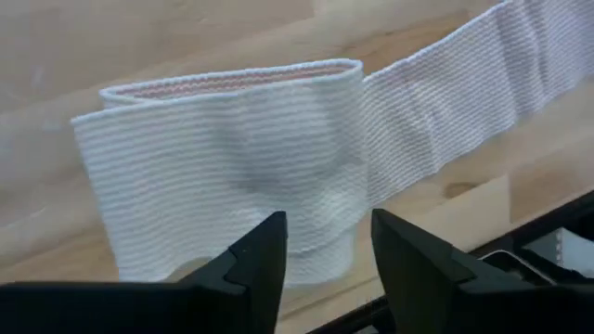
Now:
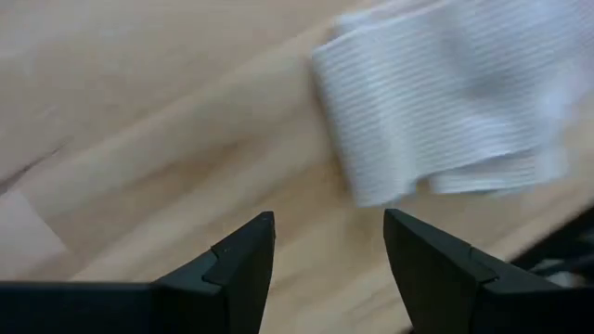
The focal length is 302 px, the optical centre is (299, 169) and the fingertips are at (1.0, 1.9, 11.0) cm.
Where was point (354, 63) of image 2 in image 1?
[121, 138]
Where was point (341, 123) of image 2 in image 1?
[106, 197]
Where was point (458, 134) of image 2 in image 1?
[239, 224]
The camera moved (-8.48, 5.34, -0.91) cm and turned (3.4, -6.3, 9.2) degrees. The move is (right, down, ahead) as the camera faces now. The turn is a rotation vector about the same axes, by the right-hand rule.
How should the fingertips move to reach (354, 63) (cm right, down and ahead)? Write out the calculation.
Match in image 1: (121, 138)
Lens distortion: small
Corrected for the turn = (121, 138) rotated by (-3.4, 6.3, -9.2) degrees = (162, 182)
Disparity in x = 162 - 354 = -192 px
Pixels from centre = 162 - 299 = -137 px
Depth = (focal length * move right - pixels from centre * move ahead) / disparity = (302 * (-8.48) - (-137) * (-0.91)) / (-192) = (-2560.96 - 124.67) / (-192) = -2685.63 / (-192) = 14.0 cm
Right of the camera = (x - centre x) * depth / focal length = (354 - 299) * 14.0 / 302 = 2.5 cm
Down from the camera = (y - centre y) * depth / focal length = (63 - 169) * 14.0 / 302 = -4.9 cm
From the fingertips = (right, down, depth) - fingertips = (2.5, -4.9, 14.0) - (1.0, 1.9, 11.0) = (1.5, -6.8, 3.0) cm
Between the fingers? no
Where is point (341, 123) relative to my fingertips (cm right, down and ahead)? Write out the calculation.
Match in image 1: (106, 197)
Lens distortion: small
Corrected for the turn = (106, 197) rotated by (-3.4, 6.3, -9.2) degrees = (156, 239)
Disparity in x = 156 - 341 = -185 px
Pixels from centre = 156 - 299 = -143 px
Depth = (focal length * move right - pixels from centre * move ahead) / disparity = (302 * (-8.48) - (-143) * (-0.91)) / (-185) = (-2560.96 - 130.13) / (-185) = -2691.09 / (-185) = 14.5 cm
Right of the camera = (x - centre x) * depth / focal length = (341 - 299) * 14.5 / 302 = 2.0 cm
Down from the camera = (y - centre y) * depth / focal length = (123 - 169) * 14.5 / 302 = -2.2 cm
From the fingertips = (right, down, depth) - fingertips = (2.0, -2.2, 14.5) - (1.0, 1.9, 11.0) = (1.0, -4.1, 3.5) cm
Between the fingers? no
